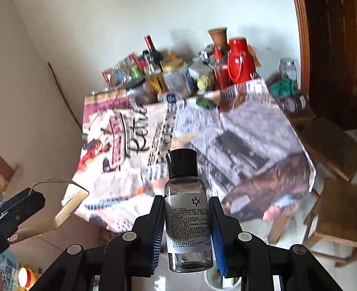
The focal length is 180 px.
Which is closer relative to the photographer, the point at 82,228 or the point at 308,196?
the point at 308,196

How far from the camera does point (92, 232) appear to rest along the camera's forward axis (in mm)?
1072

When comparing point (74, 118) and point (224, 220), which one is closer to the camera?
point (224, 220)

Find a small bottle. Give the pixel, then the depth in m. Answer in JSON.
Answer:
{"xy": [187, 207], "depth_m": 0.095}

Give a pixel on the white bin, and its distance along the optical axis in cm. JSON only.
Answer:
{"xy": [216, 281], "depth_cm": 68.6}

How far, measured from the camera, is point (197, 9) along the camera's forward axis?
2.356 feet

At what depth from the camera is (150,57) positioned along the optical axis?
0.74 metres

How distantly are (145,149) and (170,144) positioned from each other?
0.284 feet

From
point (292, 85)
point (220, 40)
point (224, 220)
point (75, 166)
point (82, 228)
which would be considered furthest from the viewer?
point (75, 166)

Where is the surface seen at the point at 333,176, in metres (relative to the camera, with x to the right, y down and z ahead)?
(0.679, 0.120, 0.575)

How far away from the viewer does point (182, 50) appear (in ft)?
2.91

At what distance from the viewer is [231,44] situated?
0.56m

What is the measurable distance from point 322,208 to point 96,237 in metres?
1.34

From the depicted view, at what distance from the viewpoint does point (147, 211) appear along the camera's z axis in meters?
0.47

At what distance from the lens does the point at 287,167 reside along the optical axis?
0.35m

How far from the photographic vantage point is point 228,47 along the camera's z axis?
24.89 inches

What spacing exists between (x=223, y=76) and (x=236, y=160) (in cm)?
39.4

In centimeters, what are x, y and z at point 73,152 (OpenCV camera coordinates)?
(-72.3, 4.2, 110.8)

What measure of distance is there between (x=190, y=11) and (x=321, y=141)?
2.903 ft
